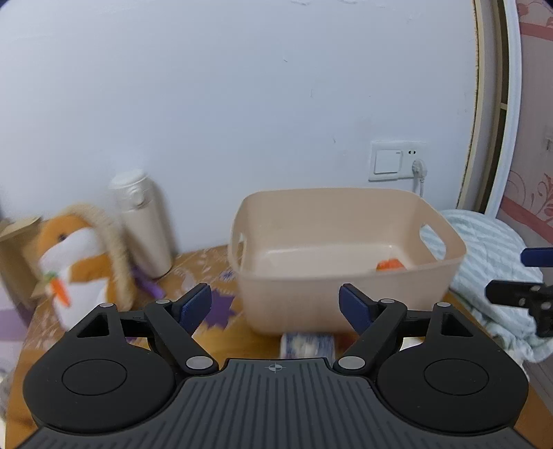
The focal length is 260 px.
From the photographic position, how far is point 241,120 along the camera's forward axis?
38.1 centimetres

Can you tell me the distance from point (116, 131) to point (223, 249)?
279 mm

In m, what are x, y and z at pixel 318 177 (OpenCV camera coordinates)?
(0.082, -0.094, 0.477)

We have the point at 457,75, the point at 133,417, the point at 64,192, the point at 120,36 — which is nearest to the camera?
the point at 133,417

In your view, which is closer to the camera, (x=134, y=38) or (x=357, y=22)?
(x=134, y=38)

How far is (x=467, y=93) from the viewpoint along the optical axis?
47.3 centimetres

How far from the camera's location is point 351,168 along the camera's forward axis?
488mm

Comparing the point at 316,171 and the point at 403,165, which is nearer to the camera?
the point at 316,171

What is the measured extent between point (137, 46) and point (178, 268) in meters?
0.370

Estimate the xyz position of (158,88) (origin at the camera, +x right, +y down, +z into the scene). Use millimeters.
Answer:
(-172, -206, 314)

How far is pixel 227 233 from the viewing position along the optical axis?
0.478 meters

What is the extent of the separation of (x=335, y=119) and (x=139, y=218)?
365 millimetres

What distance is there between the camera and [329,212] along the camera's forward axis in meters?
0.422

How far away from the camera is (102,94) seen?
28.5 centimetres

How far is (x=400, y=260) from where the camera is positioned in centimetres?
41.8

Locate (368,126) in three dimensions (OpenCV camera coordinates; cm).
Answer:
(18.0, -19.6, 45.0)

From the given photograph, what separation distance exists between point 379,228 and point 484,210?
53.5 cm

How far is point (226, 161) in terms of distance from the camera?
1.346ft

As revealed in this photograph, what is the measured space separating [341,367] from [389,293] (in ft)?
0.716

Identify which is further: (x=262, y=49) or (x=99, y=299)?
(x=262, y=49)

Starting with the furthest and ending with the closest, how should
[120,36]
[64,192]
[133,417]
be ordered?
[64,192], [120,36], [133,417]

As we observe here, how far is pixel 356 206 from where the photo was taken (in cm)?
41.6
